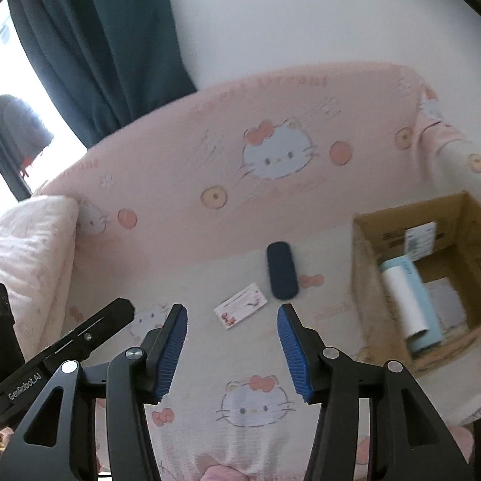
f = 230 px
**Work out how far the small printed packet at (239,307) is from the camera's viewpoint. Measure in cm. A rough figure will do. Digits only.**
51

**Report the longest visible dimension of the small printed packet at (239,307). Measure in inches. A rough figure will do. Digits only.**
4

